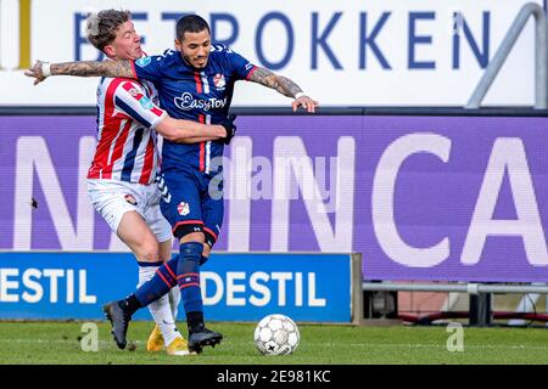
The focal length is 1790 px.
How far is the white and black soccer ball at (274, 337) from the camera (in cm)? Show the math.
Opposite edges: (253, 334), (300, 334)
True span ≈ 28.5 cm
Span in the image = 300 - 253 = 47 px
Distance = focal length * true span / span in the image = 1790 * 28.5 / 47 = 1085.4 cm
